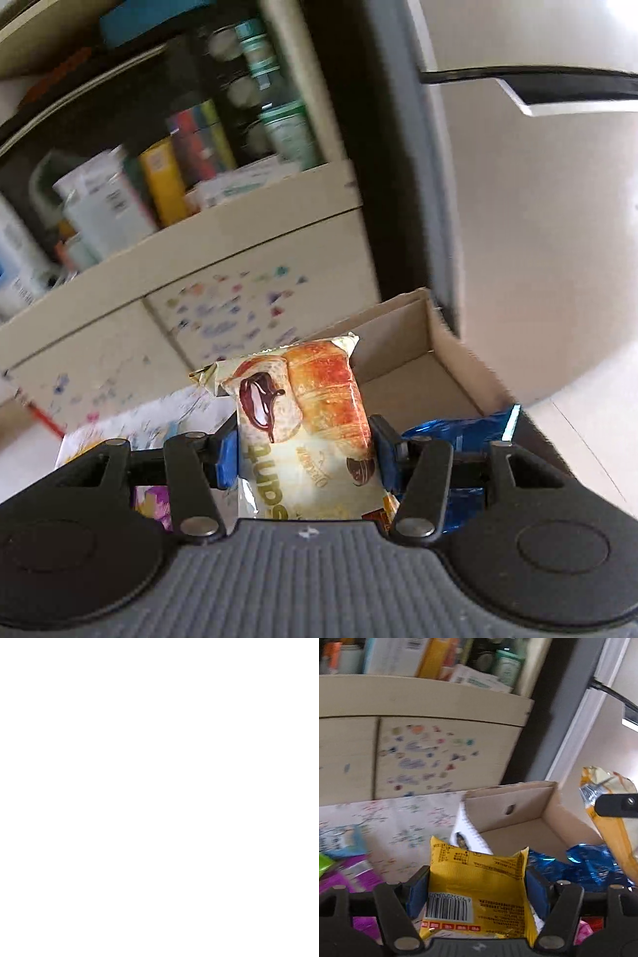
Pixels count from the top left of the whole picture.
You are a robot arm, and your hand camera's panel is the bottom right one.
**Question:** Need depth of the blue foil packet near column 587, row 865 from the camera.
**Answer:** Estimated at 0.275 m.

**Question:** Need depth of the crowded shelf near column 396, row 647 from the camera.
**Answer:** Estimated at 0.265 m.

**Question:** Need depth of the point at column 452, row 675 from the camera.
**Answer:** Estimated at 0.349 m.

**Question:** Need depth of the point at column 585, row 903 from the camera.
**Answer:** Estimated at 0.083 m.

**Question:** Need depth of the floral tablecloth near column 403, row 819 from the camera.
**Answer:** Estimated at 0.375 m.

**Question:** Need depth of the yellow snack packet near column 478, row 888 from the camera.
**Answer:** Estimated at 0.126 m.

